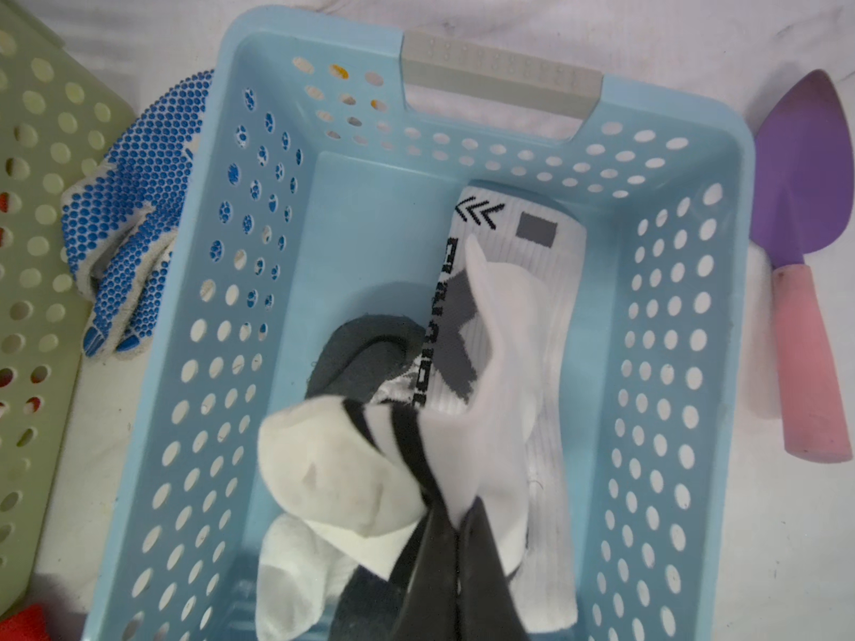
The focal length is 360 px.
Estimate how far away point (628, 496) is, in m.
0.178
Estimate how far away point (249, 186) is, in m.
0.155
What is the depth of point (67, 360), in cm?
19.5
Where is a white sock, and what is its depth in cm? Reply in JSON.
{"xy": [305, 570], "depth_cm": 17.0}
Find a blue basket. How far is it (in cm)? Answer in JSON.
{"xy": [323, 250], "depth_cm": 21.0}
